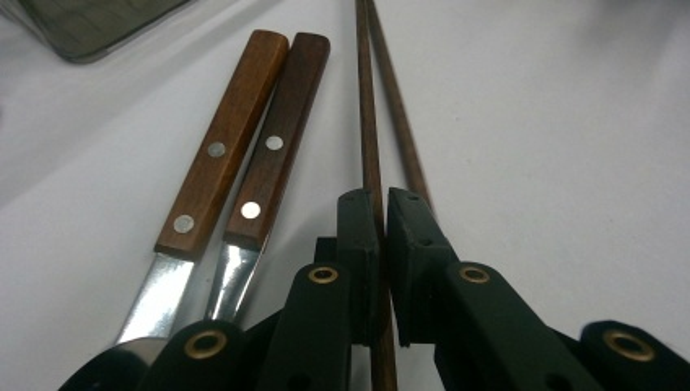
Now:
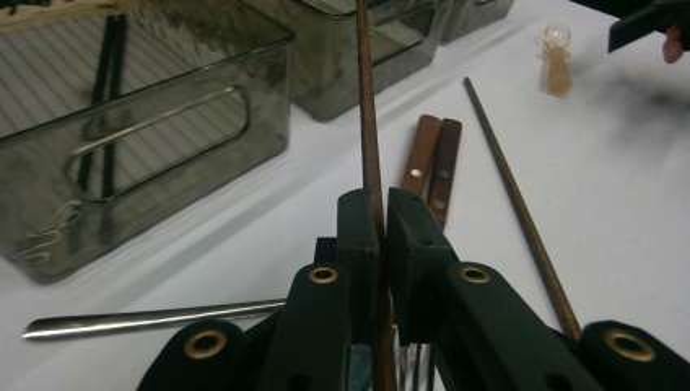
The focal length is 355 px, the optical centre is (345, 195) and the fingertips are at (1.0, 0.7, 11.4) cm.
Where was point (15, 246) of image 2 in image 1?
out of view
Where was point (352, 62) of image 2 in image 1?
out of view
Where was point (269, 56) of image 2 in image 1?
out of view
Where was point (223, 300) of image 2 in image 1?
out of view
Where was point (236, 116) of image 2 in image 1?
out of view
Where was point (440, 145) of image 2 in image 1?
[277, 87]
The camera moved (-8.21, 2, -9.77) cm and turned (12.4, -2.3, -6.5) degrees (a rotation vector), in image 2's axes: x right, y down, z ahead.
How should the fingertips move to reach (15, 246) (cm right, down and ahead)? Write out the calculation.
In image 1: out of view, so can't triangulate
Estimated depth ≈ 13.7 cm
Right of the camera ≈ -12.9 cm
Down from the camera ≈ 2.0 cm
From the fingertips = (right, down, depth) - fingertips = (-12.9, 2.0, 13.7) - (1.0, 0.7, 11.4) = (-13.9, 1.3, 2.3) cm
Would the fingertips close on that exact spot? no
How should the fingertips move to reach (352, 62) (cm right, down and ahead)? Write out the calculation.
In image 1: out of view, so can't triangulate
Estimated depth ≈ 23.4 cm
Right of the camera = (x - centre x) × depth / focal length = (352 - 345) × 23.4 / 355 = 0.5 cm
Down from the camera = (y - centre y) × depth / focal length = (62 - 195) × 23.4 / 355 = -8.8 cm
From the fingertips = (right, down, depth) - fingertips = (0.5, -8.8, 23.4) - (1.0, 0.7, 11.4) = (-0.5, -9.5, 12.0) cm
Would the fingertips close on that exact spot? no
